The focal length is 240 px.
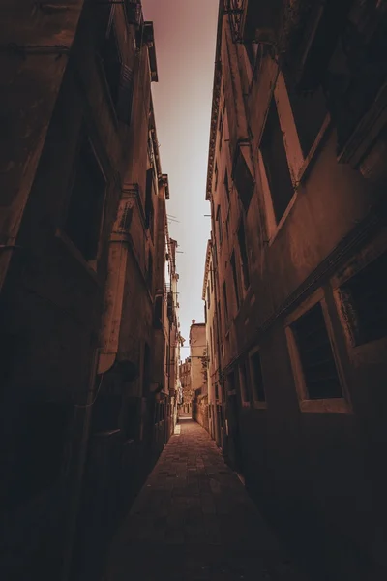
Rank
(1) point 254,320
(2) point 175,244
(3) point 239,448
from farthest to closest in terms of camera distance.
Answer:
(2) point 175,244
(3) point 239,448
(1) point 254,320

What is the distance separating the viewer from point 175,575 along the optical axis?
12.2 ft

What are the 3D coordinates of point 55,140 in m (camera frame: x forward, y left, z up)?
(3.28, 1.85, 2.00)

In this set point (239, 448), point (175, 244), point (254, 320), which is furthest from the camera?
point (175, 244)

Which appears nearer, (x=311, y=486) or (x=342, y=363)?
(x=342, y=363)

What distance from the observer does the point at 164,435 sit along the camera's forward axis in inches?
603

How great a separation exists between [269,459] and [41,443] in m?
4.35

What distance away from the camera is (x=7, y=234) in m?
2.49

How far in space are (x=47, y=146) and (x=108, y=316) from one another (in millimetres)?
2981

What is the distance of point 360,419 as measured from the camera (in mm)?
2395

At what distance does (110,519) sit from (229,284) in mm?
7867

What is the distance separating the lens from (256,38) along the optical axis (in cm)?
447

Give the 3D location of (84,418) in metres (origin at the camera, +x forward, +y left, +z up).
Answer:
(3.91, 1.74, -2.05)

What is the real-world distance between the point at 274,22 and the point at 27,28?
4100 mm

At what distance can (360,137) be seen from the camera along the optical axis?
6.73ft

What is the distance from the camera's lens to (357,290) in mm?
2670

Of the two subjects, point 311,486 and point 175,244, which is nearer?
point 311,486

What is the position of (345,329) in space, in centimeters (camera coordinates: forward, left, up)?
(267, -166, -43)

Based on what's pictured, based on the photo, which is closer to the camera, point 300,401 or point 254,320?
point 300,401

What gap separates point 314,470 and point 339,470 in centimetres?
61

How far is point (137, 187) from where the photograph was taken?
6.19m

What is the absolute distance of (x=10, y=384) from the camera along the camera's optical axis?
95.6 inches

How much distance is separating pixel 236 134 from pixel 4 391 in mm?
6854
